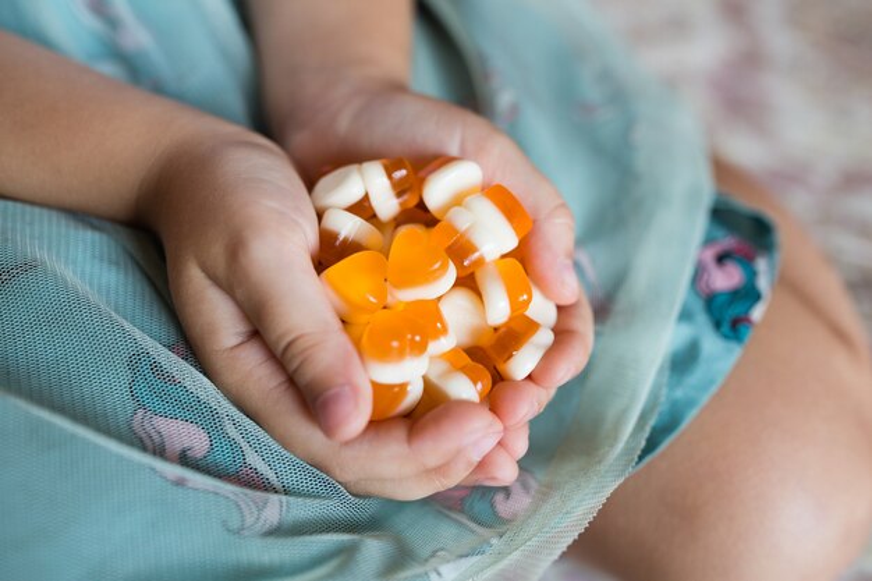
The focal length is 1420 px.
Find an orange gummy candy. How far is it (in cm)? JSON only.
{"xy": [418, 265], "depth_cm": 37.2}
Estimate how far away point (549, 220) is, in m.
0.41
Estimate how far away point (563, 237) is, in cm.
40.6
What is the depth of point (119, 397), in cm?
35.9
